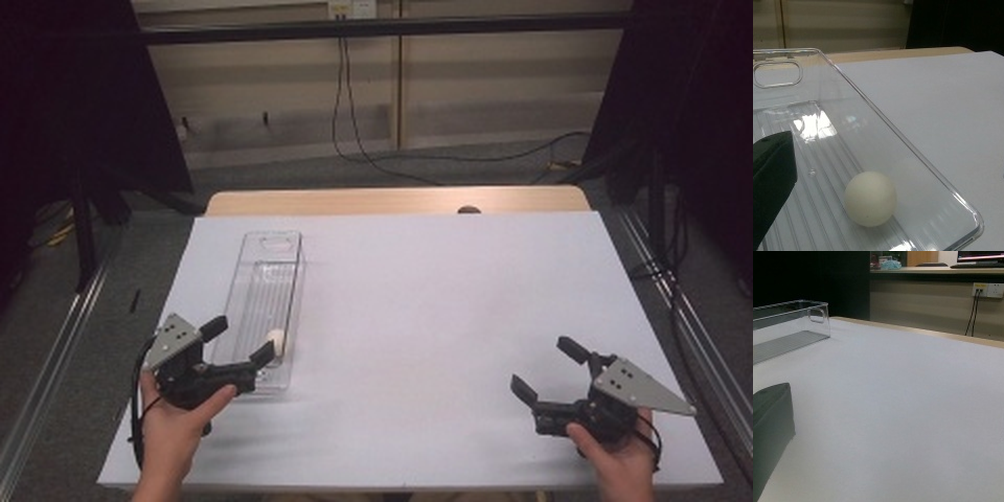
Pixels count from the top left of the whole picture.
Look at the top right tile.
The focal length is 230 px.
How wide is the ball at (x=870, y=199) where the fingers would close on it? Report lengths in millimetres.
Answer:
Best guess: 40 millimeters.
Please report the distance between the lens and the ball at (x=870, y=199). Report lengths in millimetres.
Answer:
It's roughly 164 millimeters from the lens.
